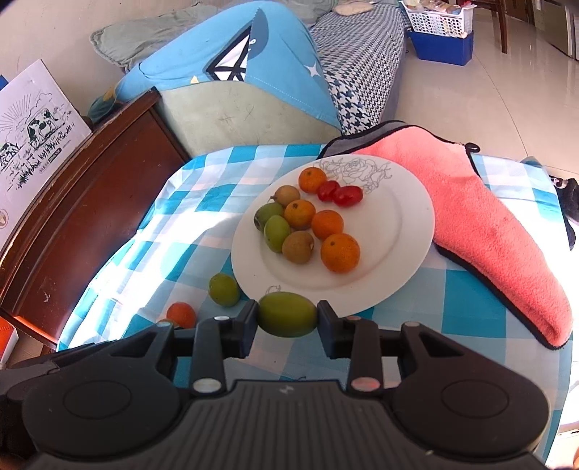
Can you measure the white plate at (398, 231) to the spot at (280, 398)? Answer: 20.3 cm
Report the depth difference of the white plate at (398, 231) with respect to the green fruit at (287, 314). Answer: 9.4 cm
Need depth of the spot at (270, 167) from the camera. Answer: 39.0 cm
